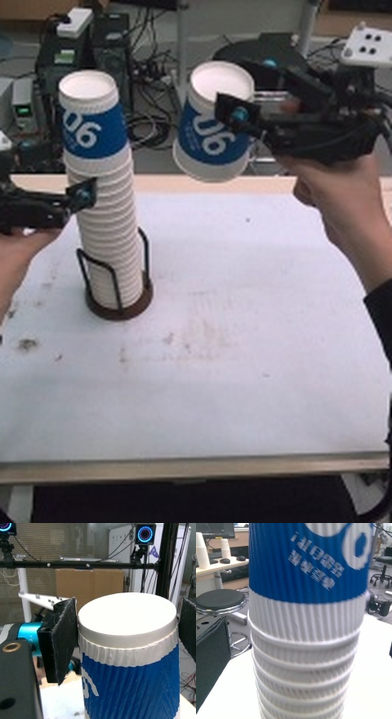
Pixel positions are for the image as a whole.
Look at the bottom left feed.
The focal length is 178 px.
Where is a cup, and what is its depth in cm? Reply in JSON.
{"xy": [129, 658], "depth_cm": 8.0}
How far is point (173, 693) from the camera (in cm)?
9.6
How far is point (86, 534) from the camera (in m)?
2.279
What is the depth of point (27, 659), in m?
0.063
